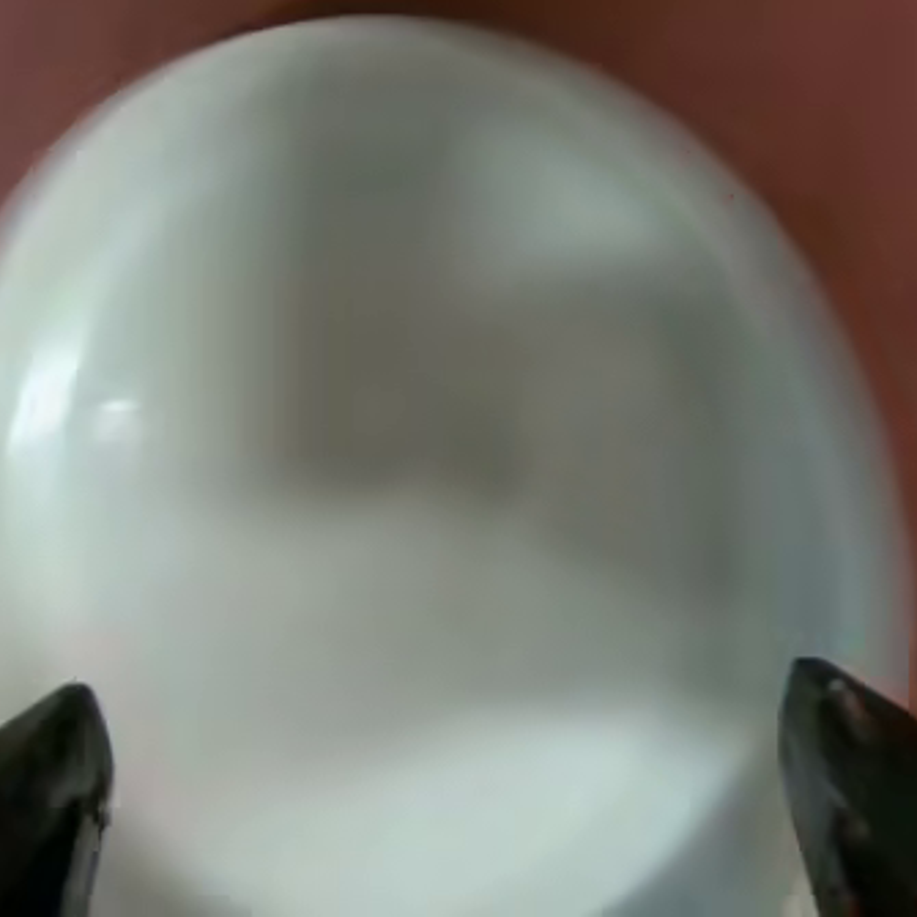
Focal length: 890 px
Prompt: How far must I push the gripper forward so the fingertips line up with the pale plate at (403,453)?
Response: around 7.9 centimetres

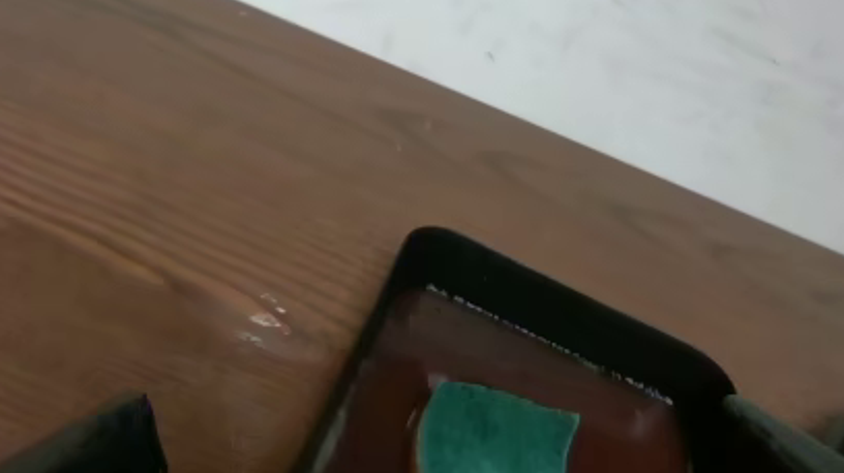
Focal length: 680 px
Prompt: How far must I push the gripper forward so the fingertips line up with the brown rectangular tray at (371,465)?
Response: around 12.4 centimetres

